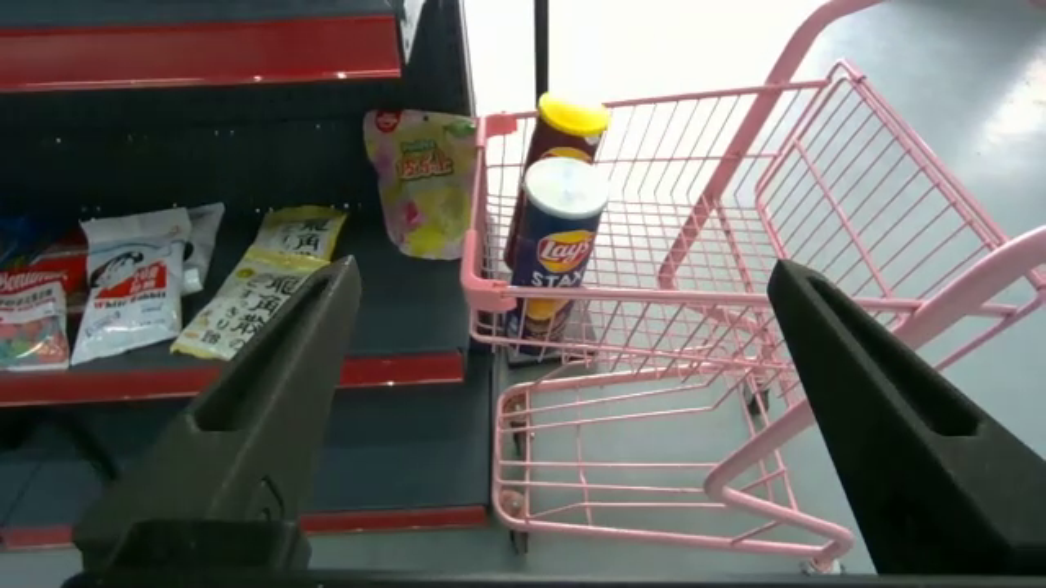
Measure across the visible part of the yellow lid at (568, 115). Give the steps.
Actual span: about 6.6 cm
Endpoints: (538, 109), (607, 123)
Span in pixels = sqrt((607 - 538)^2 + (123 - 109)^2) = 70 px
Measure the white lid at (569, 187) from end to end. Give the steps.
Actual span: about 6.7 cm
Endpoints: (525, 187), (608, 187)
Span in pixels = 608 - 525 = 83 px
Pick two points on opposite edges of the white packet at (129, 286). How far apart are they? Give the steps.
Actual span: about 12.2 cm
Endpoints: (89, 283), (180, 290)
Span in pixels = sqrt((180 - 89)^2 + (290 - 283)^2) = 91 px
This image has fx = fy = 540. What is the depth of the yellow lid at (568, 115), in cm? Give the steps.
Distance = focal length * actual span / span in pixels = 540 * 6.6 / 70 = 50.9 cm
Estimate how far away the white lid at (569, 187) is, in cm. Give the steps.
Distance = focal length * actual span / span in pixels = 540 * 6.7 / 83 = 43.6 cm
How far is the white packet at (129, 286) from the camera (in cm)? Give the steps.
Distance = focal length * actual span / span in pixels = 540 * 12.2 / 91 = 72.4 cm
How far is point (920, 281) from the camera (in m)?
1.499
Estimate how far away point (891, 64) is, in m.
2.310
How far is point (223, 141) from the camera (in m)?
0.784
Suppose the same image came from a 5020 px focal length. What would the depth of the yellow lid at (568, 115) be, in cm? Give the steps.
Distance = focal length * actual span / span in pixels = 5020 * 6.6 / 70 = 473.3 cm
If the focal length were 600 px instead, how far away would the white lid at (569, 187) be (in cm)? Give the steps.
Distance = focal length * actual span / span in pixels = 600 * 6.7 / 83 = 48.4 cm
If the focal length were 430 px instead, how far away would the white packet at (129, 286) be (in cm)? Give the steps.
Distance = focal length * actual span / span in pixels = 430 * 12.2 / 91 = 57.6 cm
